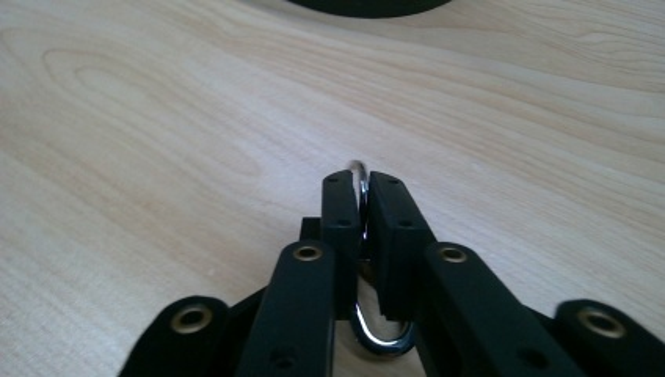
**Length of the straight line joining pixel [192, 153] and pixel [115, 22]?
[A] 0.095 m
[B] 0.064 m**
A

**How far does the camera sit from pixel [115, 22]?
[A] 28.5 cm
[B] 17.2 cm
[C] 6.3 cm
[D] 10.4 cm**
B

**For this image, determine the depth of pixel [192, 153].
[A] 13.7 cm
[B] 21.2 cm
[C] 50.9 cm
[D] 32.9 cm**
A

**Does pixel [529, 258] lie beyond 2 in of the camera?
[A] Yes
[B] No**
A

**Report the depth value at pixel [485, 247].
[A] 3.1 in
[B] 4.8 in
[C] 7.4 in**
B

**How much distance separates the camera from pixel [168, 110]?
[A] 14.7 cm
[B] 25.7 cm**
A

